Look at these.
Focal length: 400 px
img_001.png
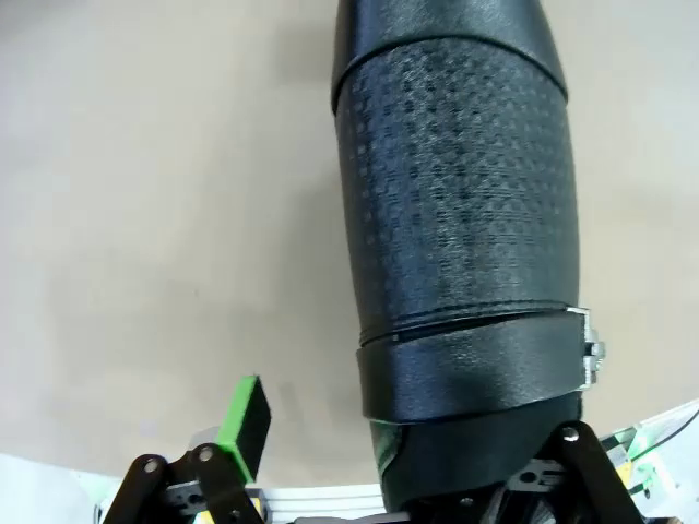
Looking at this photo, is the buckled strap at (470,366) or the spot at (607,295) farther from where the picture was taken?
spot at (607,295)
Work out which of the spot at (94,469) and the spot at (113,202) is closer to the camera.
spot at (113,202)
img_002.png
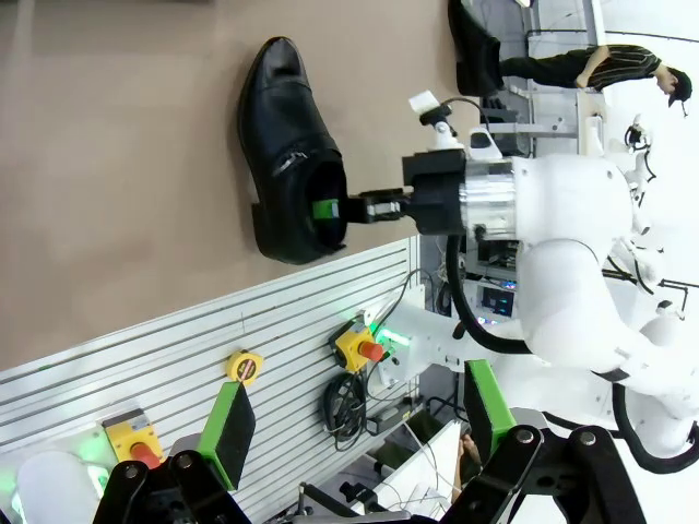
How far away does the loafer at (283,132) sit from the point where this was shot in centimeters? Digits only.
41.4
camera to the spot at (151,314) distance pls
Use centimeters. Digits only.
41.0
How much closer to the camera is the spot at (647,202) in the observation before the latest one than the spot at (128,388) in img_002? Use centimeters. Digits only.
36.8
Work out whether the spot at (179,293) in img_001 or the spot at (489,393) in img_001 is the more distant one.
spot at (179,293) in img_001
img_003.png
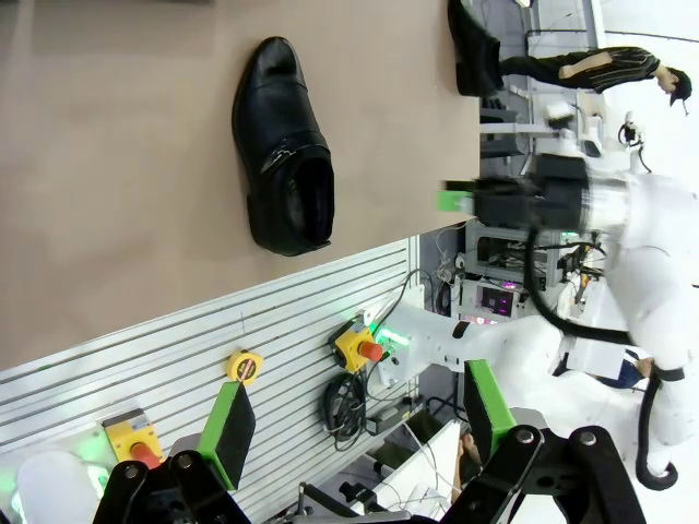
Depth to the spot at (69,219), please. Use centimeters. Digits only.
32.4
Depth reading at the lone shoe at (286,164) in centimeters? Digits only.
41.6
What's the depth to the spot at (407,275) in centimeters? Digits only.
100.3
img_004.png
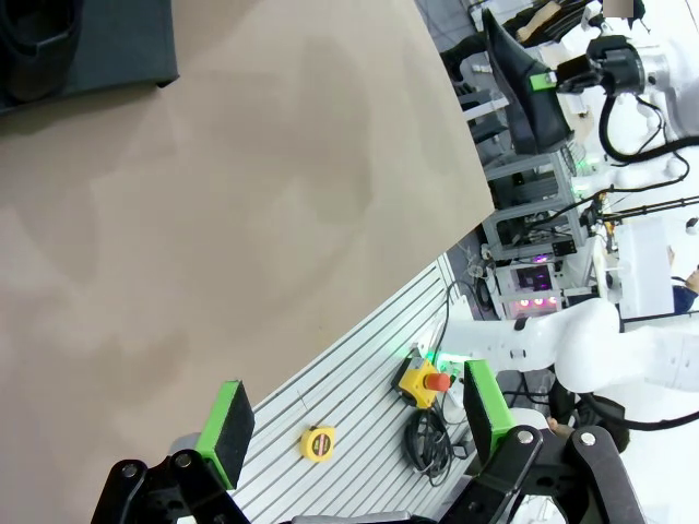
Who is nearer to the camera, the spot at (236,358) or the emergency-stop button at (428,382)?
spot at (236,358)
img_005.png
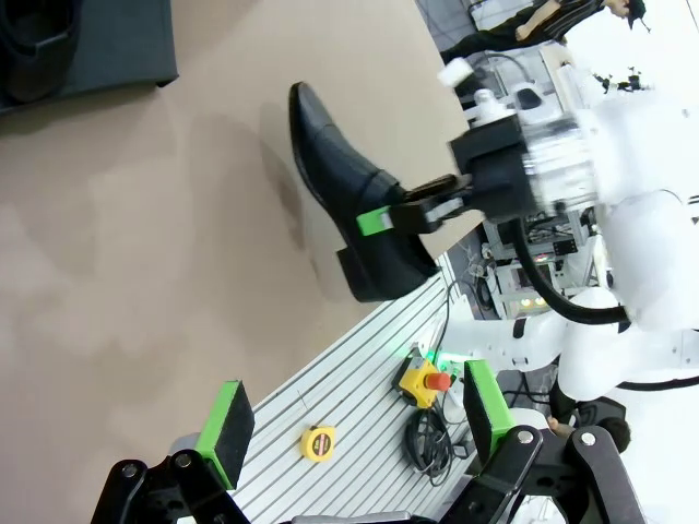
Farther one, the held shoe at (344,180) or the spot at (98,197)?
held shoe at (344,180)
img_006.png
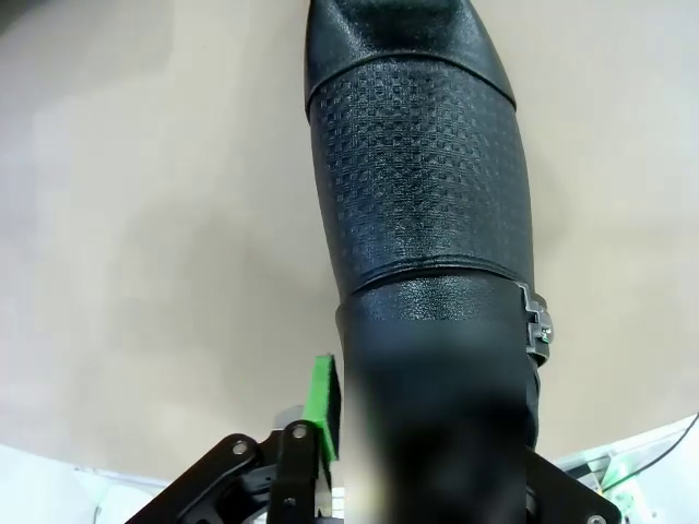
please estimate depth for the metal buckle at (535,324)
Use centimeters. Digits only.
12.3
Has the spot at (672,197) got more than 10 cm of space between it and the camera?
Yes.
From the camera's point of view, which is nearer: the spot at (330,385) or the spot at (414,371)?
spot at (414,371)
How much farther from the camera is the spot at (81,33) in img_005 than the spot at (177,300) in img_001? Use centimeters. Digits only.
7.3
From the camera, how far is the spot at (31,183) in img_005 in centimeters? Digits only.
27.8
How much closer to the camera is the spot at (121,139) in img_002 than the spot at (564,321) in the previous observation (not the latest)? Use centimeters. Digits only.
37.2
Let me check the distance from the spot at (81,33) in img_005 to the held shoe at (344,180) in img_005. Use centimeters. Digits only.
30.9
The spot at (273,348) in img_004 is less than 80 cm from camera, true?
Yes.
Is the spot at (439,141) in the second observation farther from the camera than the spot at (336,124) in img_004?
No.
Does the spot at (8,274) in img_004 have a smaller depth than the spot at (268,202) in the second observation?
Yes.
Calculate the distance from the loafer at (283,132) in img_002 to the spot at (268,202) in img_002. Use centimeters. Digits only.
8.0
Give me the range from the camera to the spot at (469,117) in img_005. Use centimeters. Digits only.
234.0
